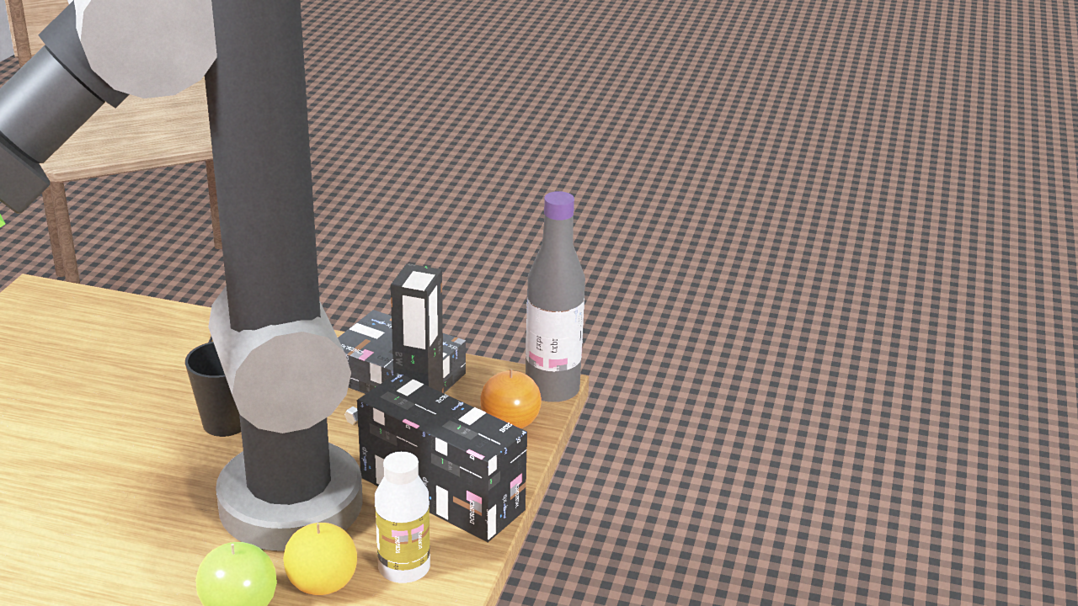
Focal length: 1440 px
Where along the depth axis is the spot at (524, 397), counting from the camera?
(A) 147 cm
(B) 212 cm
A
What depth does the camera see the spot at (354, 317) at?
(A) 714 cm
(B) 332 cm
B
nearer the camera? the spot at (461, 415) or the spot at (716, 82)
(A) the spot at (716, 82)
(B) the spot at (461, 415)
B
Which is at less depth: the spot at (457, 194) or the box at (418, 325)?
(A) the box at (418, 325)
(B) the spot at (457, 194)
A
How far away from the viewer does the bottle at (556, 305) sit?
(A) 39 cm
(B) 148 cm
(C) 76 cm
B
How much distance separates the camera from the spot at (344, 491)?
(A) 136 cm
(B) 85 cm
(C) 54 cm
A
Find the distance between the spot at (535, 289) and the camera.
(A) 149 cm
(B) 215 cm
A
